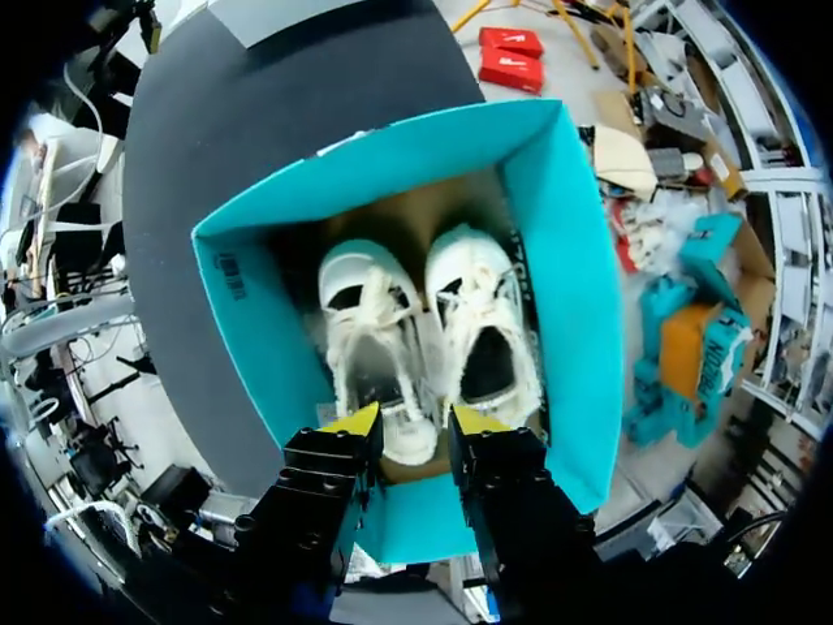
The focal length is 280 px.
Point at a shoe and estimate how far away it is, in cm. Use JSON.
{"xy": [368, 298], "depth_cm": 23.8}
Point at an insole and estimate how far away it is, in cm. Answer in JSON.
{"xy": [490, 374], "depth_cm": 24.2}
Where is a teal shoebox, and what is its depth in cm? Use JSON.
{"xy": [527, 139], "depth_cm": 19.3}
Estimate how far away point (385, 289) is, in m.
0.24
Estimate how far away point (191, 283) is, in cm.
31.1
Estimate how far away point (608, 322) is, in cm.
17.4
